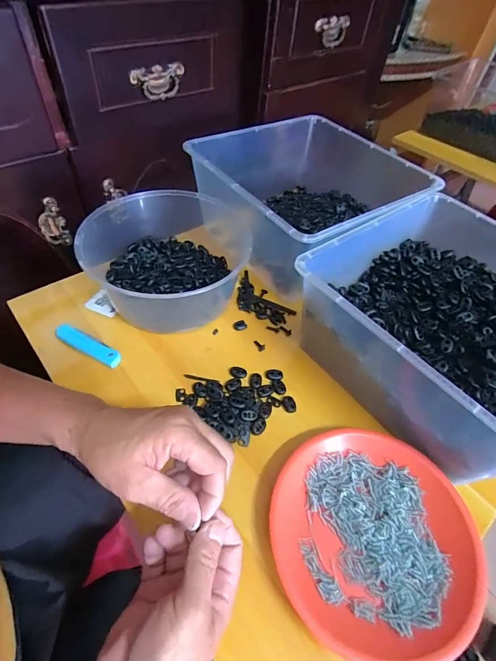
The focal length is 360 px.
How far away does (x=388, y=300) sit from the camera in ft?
1.69

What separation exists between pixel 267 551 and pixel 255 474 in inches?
2.83

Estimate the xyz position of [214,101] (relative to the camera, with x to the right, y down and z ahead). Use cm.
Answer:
(-5.8, -39.3, 61.5)

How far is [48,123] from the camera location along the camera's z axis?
19.77 inches

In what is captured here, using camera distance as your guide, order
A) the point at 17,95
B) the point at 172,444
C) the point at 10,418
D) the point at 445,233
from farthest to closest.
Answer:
the point at 445,233, the point at 17,95, the point at 10,418, the point at 172,444

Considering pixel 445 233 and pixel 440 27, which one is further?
pixel 440 27

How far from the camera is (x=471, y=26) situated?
1.35 meters

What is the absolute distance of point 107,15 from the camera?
465mm

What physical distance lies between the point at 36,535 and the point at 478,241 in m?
0.66

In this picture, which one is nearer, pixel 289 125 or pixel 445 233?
pixel 445 233

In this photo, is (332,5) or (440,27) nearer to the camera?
(332,5)

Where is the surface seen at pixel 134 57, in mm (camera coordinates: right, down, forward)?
(-159, -381, 499)

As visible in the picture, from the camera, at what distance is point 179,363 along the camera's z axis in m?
0.47

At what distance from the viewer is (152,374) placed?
1.516ft

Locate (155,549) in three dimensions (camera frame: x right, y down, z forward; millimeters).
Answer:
(-74, 176, 287)

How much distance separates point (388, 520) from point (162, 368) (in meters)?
0.31

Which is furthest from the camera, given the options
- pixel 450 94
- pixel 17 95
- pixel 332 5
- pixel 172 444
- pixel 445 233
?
pixel 450 94

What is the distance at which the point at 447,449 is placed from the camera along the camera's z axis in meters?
0.37

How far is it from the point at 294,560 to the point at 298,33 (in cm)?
78.9

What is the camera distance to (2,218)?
53.6cm

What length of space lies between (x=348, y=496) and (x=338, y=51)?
78.3 cm

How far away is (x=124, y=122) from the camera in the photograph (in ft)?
1.81

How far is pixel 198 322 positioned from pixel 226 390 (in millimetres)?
117
